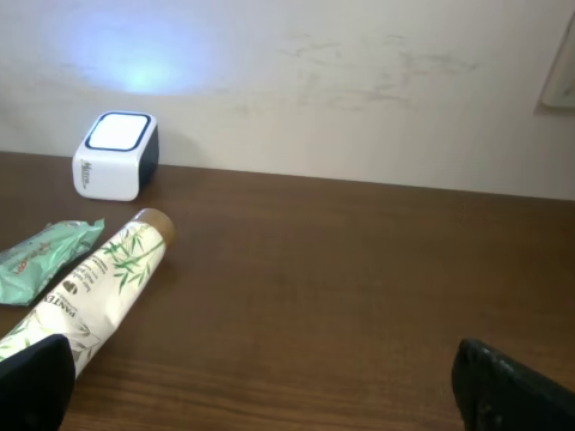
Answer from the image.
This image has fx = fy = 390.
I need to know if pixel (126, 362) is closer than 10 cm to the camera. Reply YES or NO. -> NO
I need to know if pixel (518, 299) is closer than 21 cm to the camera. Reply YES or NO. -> NO
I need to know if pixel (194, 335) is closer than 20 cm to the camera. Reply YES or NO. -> NO
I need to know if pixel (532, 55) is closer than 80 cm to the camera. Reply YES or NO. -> YES
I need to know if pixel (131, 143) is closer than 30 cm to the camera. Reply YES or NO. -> NO
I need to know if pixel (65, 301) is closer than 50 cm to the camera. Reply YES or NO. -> YES
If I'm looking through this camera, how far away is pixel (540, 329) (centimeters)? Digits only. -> 36.8
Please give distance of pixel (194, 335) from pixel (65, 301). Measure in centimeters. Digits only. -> 10.4
